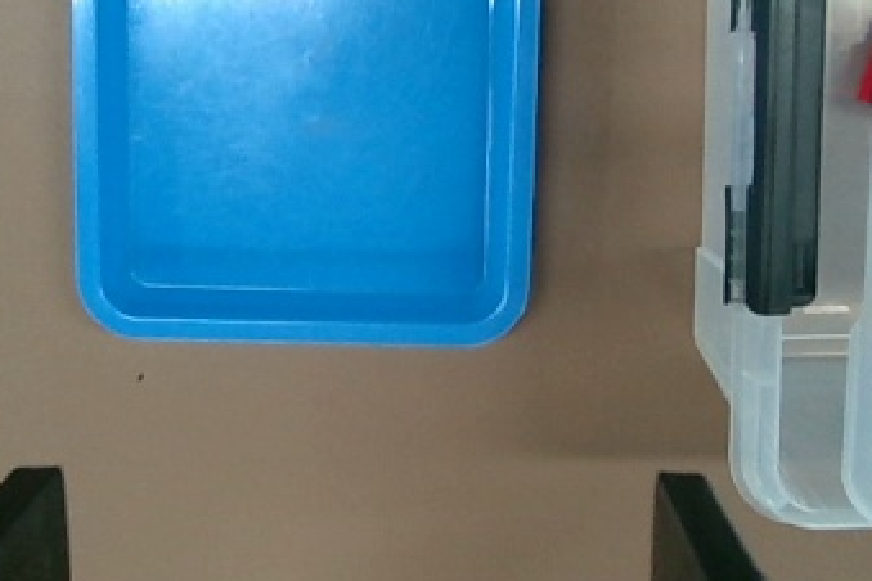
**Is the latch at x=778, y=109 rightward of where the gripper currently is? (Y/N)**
Y

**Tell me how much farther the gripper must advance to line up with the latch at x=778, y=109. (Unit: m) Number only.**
0.276

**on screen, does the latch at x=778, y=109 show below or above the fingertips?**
above

